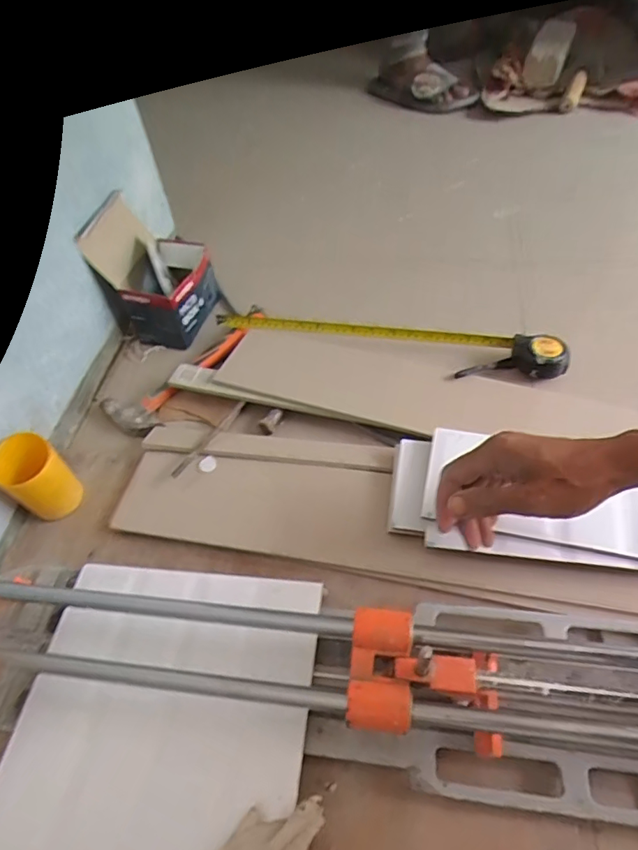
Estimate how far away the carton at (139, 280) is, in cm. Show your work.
Endpoints: (77, 233), (208, 318)
Physical span ≈ 23.5 cm
Span in the image = √((208 − 77)² + (318 − 233)²) = 156 px
Focal length ≈ 520 px
Distance = focal length × physical span ÷ span in the image = 520 × 23.5 ÷ 156 = 78.3 cm
